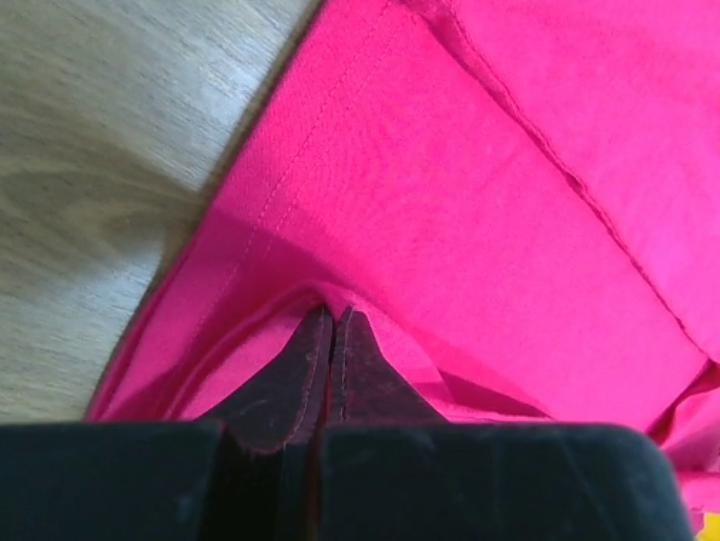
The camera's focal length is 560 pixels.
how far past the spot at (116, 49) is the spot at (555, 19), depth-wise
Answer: around 2.2 inches
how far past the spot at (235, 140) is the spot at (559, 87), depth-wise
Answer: around 2.0 inches
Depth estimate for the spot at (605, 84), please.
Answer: around 7.9 inches
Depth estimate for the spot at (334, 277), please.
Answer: around 7.2 inches
